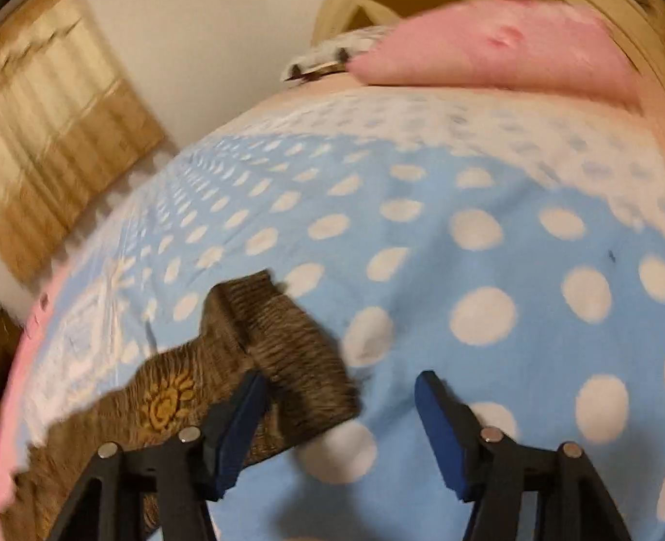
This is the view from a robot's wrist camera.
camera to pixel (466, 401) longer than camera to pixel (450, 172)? No.
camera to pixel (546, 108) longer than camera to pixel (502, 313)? Yes.
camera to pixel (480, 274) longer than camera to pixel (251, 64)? No.
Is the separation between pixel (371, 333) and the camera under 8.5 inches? Yes.
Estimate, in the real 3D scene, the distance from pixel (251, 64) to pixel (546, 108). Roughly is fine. ~82 inches
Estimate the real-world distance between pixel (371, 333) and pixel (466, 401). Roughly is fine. Approximately 2 inches.
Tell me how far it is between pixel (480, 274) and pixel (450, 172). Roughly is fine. Approximately 4 inches.
